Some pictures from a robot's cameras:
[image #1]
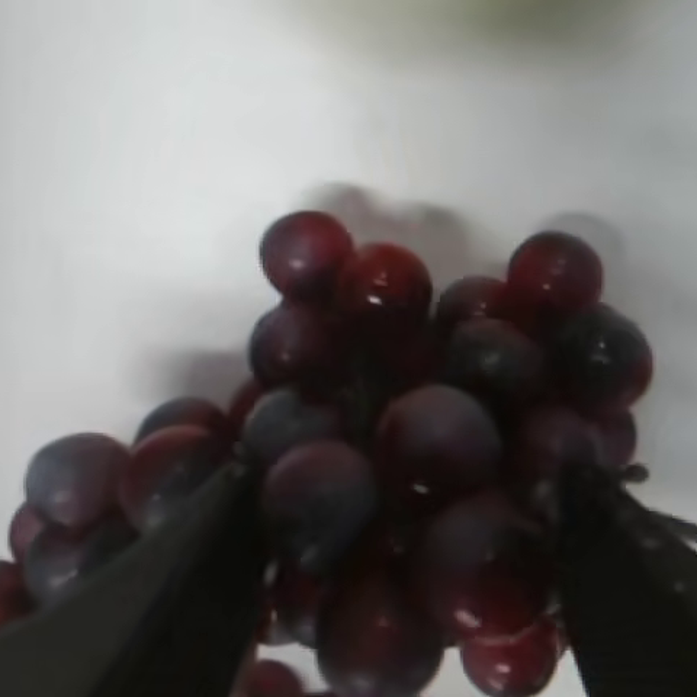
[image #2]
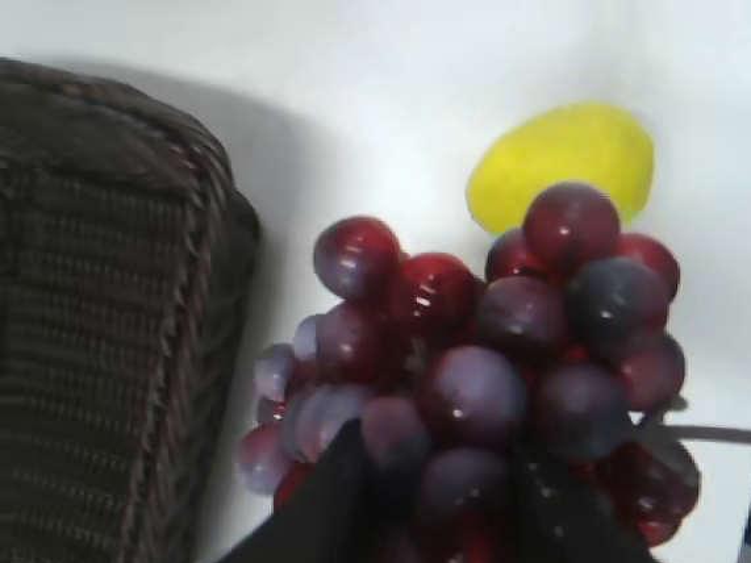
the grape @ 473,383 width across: 0.7 in.
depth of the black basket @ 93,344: 15.1 in.
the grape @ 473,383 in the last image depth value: 4.0 in.
